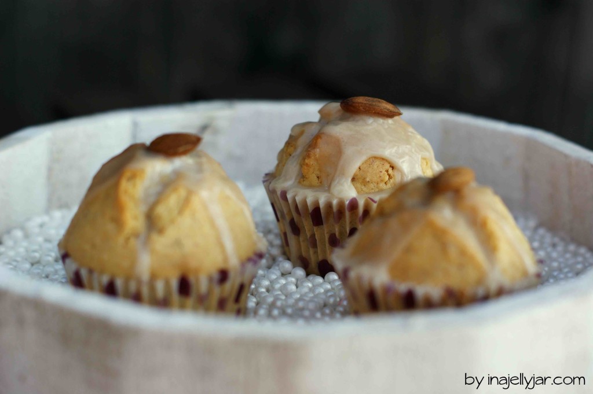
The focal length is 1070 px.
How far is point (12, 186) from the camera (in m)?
0.442
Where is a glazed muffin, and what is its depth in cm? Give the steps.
Pixel: (165, 229)
Endpoints: (78, 210), (263, 251)
Size in the image = sqrt((263 - 78)^2 + (251 - 210)^2) = 189 px
True size: about 6.3 cm
Distance = focal length * true size / size in the image = 1070 * 6.3 / 189 = 35.7 cm
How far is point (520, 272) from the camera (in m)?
0.338
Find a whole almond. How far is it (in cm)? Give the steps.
Pixel: (370, 106)
Endpoints: (340, 103), (401, 111)
Size in the image = sqrt((401 - 340)^2 + (111 - 103)^2) = 62 px
True size: about 2.4 cm
Distance = focal length * true size / size in the image = 1070 * 2.4 / 62 = 41.4 cm
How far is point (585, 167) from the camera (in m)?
0.429
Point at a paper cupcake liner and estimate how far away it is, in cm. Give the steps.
Pixel: (414, 294)
Endpoints: (347, 294), (537, 282)
Size in the image = sqrt((537 - 347)^2 + (294 - 282)^2) = 190 px
True size: about 5.9 cm
Distance = focal length * true size / size in the image = 1070 * 5.9 / 190 = 33.2 cm
